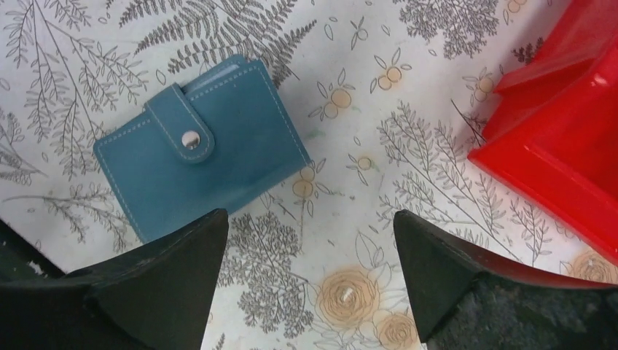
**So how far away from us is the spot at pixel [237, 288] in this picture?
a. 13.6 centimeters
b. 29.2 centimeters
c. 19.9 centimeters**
c

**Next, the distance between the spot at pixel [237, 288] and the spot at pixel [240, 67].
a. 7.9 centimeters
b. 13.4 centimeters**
b

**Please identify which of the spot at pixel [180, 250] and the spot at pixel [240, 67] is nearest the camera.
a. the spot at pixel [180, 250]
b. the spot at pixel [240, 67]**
a

